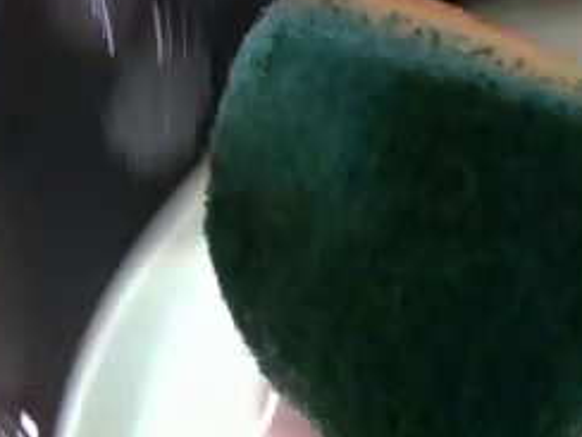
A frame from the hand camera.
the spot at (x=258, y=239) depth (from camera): 65 mm.
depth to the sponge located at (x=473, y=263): 59 mm.
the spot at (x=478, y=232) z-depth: 58 mm.
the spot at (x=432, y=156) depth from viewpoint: 58 mm.
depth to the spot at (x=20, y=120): 147 mm.
